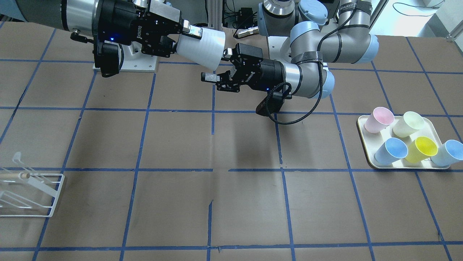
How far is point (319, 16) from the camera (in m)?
0.92
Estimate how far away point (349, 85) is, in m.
1.07
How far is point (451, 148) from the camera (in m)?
0.88
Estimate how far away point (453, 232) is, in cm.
78.8
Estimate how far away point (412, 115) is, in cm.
91.9
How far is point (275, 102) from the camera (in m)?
0.54
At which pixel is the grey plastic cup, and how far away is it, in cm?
(207, 52), 49.3 cm
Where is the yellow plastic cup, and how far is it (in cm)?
(422, 148), 88.2 cm
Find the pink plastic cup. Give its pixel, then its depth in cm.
(381, 117), 93.8 cm
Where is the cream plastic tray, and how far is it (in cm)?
(415, 150), 84.9 cm
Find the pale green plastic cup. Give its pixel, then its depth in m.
(411, 122), 0.924 m
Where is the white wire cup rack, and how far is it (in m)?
(51, 183), 0.797 m
